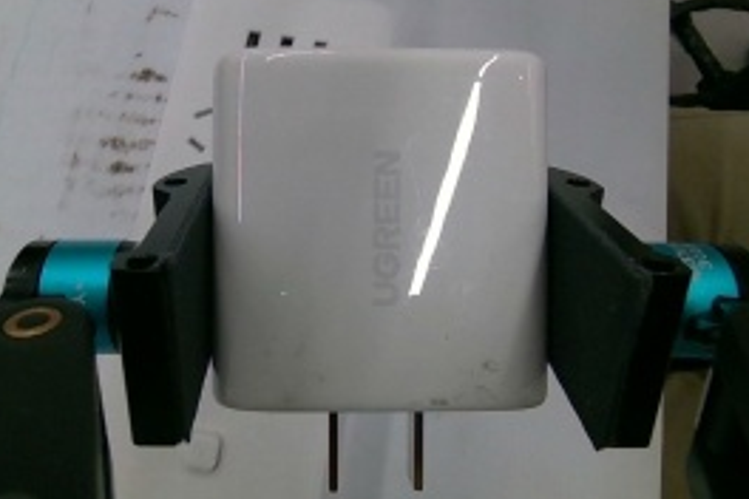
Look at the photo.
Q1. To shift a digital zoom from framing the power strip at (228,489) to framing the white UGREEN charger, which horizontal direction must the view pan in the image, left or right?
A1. right

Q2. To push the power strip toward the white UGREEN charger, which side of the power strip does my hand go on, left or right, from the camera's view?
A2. left

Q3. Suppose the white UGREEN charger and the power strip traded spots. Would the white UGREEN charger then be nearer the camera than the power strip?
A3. no

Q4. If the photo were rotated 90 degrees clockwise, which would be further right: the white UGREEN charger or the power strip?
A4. the white UGREEN charger

